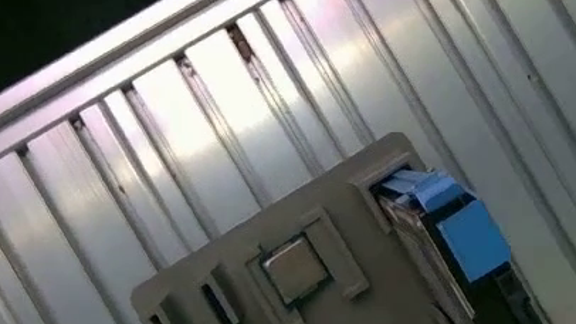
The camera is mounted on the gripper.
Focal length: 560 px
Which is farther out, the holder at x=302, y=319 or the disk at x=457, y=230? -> the holder
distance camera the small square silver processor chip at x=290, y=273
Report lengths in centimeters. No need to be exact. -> 35 centimeters
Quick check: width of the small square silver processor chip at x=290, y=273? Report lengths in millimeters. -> 32 millimeters
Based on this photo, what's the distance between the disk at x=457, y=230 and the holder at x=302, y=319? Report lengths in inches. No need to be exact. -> 7 inches
